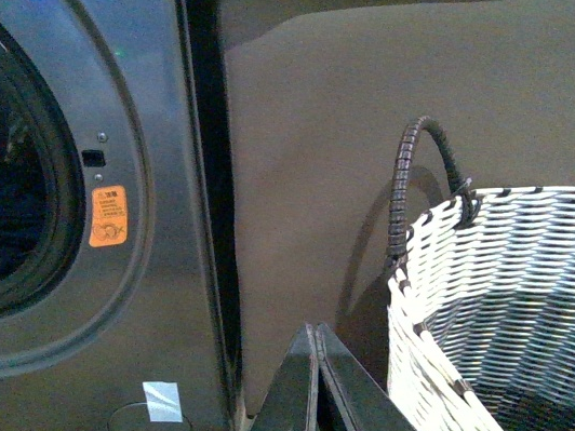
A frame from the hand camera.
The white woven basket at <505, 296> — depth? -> Approximately 46.2 cm.
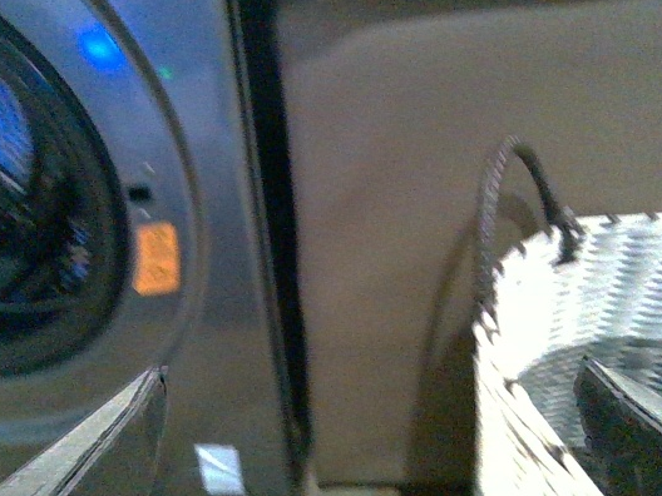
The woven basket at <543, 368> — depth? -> Approximately 43.9 cm.
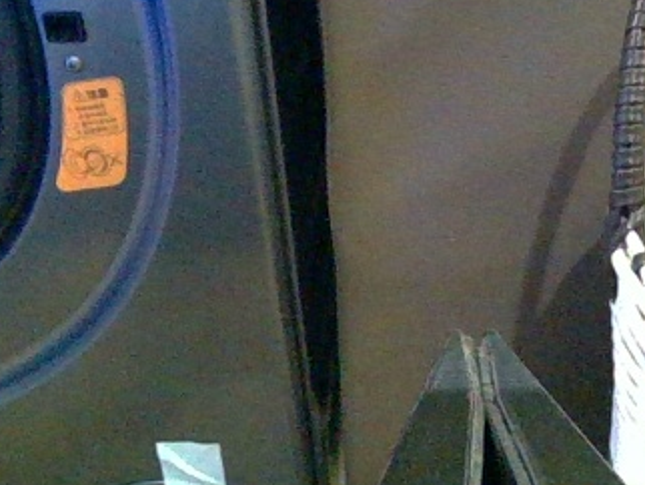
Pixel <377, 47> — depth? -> Approximately 38.8 cm.
